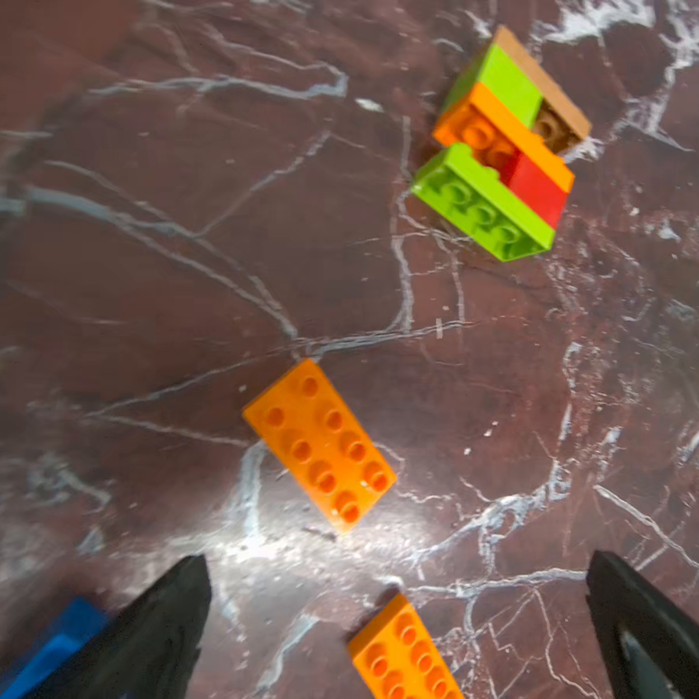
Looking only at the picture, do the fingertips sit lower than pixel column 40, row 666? No
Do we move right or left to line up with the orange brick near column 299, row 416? Left
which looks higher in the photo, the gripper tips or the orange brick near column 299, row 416 The orange brick near column 299, row 416
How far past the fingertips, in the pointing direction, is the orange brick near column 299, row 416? 0.062 m
